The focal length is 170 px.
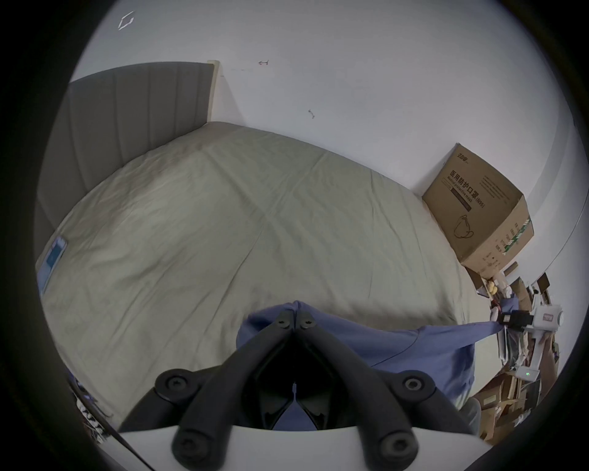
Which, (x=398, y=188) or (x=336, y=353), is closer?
(x=336, y=353)

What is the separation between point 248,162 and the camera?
537 millimetres

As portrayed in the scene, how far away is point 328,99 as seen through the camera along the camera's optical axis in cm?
71.8

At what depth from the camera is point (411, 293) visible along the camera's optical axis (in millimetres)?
363

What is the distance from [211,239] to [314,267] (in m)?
0.205

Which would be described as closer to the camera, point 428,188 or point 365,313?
point 365,313

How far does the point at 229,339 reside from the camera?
0.671 ft

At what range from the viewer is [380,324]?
0.286m

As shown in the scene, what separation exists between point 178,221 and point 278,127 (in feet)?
2.688

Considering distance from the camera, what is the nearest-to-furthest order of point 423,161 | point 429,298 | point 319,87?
point 429,298
point 319,87
point 423,161

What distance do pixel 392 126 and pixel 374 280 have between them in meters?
0.900

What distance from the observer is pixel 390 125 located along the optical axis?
75.1 centimetres

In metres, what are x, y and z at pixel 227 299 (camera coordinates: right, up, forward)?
(-0.103, -0.097, 0.243)

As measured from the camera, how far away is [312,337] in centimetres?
7.7

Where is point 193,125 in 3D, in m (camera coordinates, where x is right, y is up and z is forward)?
(-0.516, 0.562, 0.672)

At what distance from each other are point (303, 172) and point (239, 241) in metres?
0.388

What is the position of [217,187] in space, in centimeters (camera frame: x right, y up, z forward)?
(-19.8, 12.6, 40.9)

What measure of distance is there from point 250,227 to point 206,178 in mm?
214

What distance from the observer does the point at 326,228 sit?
1.390ft

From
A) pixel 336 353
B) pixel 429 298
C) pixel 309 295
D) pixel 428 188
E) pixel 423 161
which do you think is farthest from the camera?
pixel 428 188

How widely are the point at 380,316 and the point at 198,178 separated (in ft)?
1.796

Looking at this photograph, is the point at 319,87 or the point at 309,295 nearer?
the point at 309,295

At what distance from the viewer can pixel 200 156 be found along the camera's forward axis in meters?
0.495
